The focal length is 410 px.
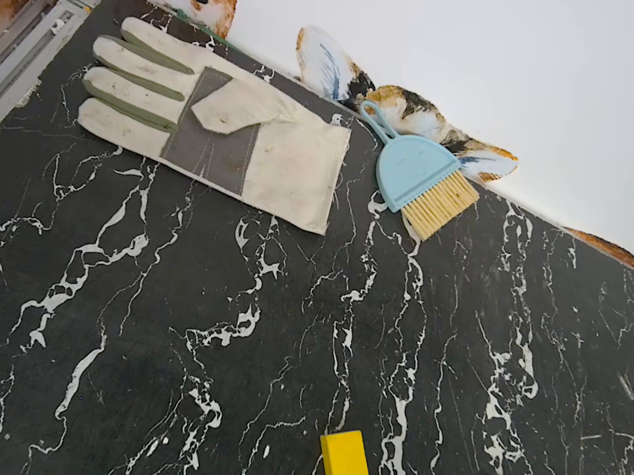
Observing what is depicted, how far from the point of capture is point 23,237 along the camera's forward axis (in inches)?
11.35

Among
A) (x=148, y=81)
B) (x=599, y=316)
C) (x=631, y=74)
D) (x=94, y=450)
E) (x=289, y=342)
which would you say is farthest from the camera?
(x=599, y=316)

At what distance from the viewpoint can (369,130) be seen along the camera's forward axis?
1.578 feet

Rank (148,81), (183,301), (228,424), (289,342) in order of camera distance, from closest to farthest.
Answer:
(228,424), (183,301), (289,342), (148,81)

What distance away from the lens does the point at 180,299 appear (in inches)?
12.44

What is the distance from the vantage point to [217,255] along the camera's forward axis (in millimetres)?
345

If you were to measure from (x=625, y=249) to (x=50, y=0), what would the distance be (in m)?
0.74

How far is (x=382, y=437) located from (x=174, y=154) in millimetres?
288

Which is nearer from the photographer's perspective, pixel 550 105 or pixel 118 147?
pixel 118 147

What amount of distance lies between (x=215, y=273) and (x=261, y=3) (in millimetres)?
281

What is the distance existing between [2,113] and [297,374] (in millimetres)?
317

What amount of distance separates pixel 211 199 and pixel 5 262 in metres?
0.17

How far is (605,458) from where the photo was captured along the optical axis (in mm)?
419

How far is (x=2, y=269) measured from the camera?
0.27 metres

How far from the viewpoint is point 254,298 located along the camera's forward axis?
342mm

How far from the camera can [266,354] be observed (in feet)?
1.07

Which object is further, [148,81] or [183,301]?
[148,81]

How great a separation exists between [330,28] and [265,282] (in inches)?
10.47

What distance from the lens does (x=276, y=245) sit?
0.37 meters

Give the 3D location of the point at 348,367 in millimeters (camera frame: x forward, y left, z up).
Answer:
(350, -24, -104)

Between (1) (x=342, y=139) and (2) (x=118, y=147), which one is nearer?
(2) (x=118, y=147)

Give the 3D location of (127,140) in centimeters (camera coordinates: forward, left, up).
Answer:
(35.0, 16.8, 7.9)

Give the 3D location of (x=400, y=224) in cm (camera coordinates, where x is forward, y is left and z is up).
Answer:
(44.0, -8.3, 1.1)
